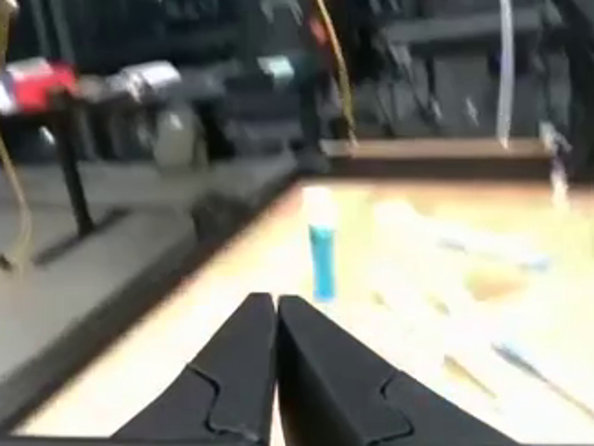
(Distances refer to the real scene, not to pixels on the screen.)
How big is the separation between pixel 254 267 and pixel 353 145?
38.7 centimetres

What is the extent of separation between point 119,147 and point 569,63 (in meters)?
4.019

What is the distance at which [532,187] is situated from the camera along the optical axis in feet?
2.339

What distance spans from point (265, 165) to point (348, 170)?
9.891 ft

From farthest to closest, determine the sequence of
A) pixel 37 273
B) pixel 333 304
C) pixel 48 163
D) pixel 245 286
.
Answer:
pixel 48 163 → pixel 37 273 → pixel 245 286 → pixel 333 304

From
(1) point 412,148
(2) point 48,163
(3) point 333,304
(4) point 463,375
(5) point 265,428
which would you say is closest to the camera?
(5) point 265,428

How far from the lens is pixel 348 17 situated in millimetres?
3079

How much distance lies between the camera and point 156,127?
3.879 meters

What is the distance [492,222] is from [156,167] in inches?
147.78

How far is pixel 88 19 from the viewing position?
3.956 metres

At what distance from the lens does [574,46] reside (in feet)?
2.245

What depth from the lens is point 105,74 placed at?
409.4cm

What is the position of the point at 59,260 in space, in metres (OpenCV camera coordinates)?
(-1.225, 0.193, 2.911)

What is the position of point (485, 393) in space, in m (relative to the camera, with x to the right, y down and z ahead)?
(0.114, 0.106, 0.386)

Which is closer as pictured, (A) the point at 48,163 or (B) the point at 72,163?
(B) the point at 72,163

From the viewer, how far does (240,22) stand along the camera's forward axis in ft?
11.339

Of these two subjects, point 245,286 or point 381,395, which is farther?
point 245,286

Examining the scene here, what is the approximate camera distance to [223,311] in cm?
51.6

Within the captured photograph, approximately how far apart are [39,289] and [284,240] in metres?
2.308

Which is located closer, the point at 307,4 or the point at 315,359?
the point at 315,359

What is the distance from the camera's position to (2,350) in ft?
7.016

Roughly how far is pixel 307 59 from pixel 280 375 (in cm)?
240.5

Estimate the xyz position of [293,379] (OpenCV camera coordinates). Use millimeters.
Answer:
(-1, 23, 87)
